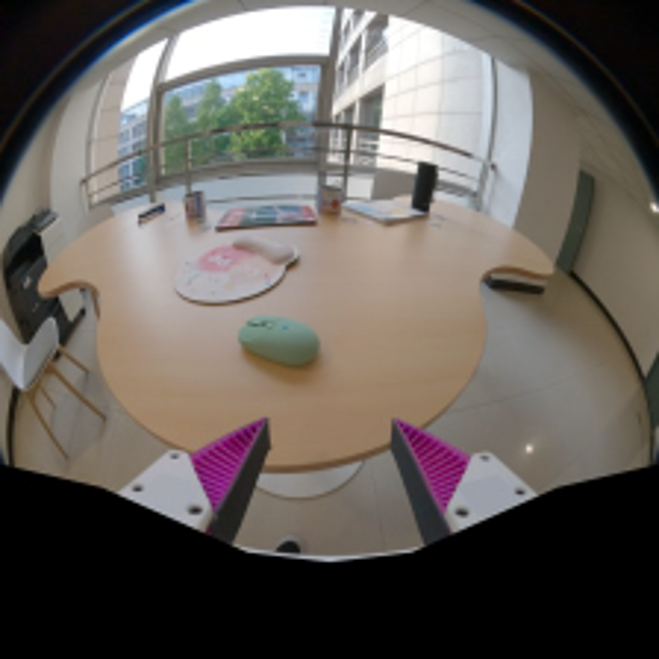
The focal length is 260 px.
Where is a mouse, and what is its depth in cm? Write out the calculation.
Location: (286, 342)
Endpoints: (272, 360), (286, 318)
Size in pixels = √((286 - 272)² + (360 - 318)²) = 44 px
Real size ≈ 5.2 cm
Depth = focal length · real size / size in pixels = 260 · 5.2 / 44 = 30.7 cm
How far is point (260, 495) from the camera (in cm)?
79.1
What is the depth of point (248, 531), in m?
0.675
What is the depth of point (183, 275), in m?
0.430
